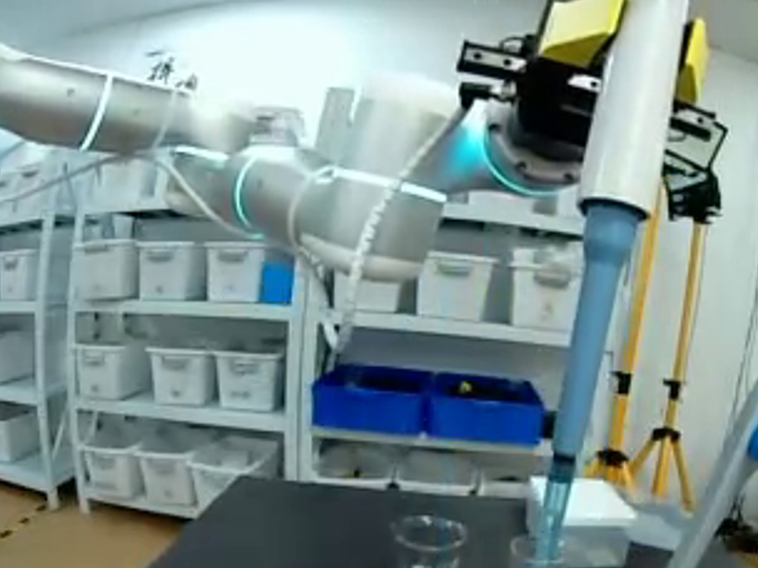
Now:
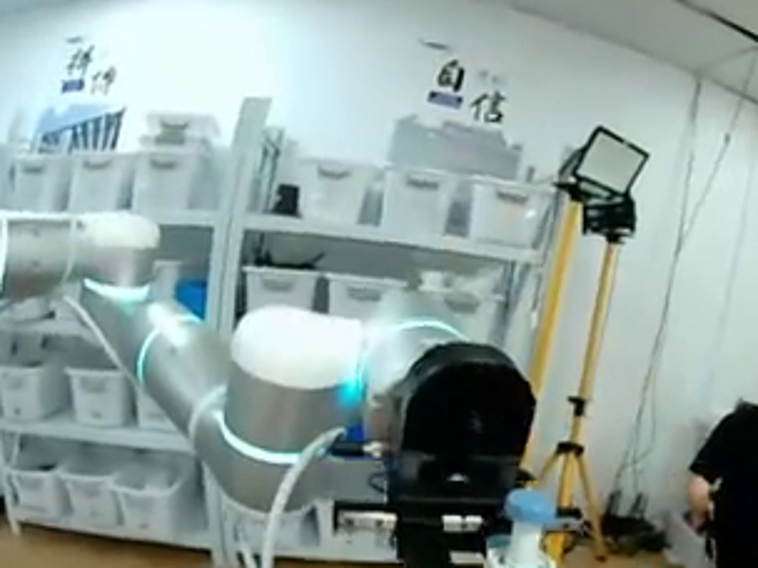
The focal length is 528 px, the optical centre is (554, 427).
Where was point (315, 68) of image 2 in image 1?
[395, 70]
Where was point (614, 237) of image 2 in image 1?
[701, 218]
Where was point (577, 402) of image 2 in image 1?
[671, 385]
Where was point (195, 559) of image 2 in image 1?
hidden
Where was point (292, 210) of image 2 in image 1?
hidden
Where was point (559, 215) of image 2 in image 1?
hidden
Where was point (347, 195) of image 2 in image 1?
hidden
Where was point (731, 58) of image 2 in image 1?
out of view
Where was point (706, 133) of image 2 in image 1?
out of view
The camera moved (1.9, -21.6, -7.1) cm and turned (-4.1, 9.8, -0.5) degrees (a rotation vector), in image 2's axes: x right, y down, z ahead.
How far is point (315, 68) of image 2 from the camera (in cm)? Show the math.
Match in image 1: (395, 70)
Lens distortion: too large to triangulate
Estimated depth ≈ 177.3 cm
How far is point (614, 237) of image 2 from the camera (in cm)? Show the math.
Match in image 1: (701, 218)
Lens distortion: too large to triangulate
Estimated depth ≈ 202.7 cm
